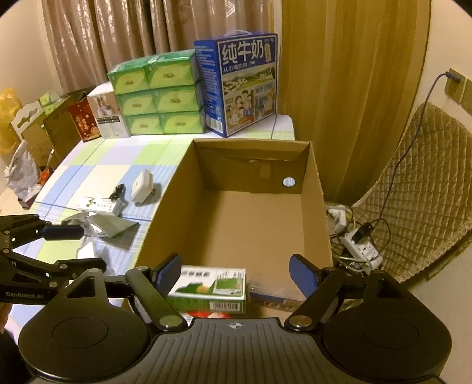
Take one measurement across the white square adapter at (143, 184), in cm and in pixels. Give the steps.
Actual size ≈ 7.4 cm
Endpoints: (132, 202), (151, 173)
Apparent size = sqrt((151 - 132)^2 + (202 - 173)^2) = 35 px
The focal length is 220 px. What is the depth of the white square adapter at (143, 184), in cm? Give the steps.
Depth = focal length * actual size / apparent size = 220 * 7.4 / 35 = 46.5 cm
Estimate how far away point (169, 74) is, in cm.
47.9
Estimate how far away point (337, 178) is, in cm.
85.3
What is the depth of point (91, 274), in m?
0.07
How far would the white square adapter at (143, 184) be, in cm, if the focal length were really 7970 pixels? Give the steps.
Depth = focal length * actual size / apparent size = 7970 * 7.4 / 35 = 1685.1 cm
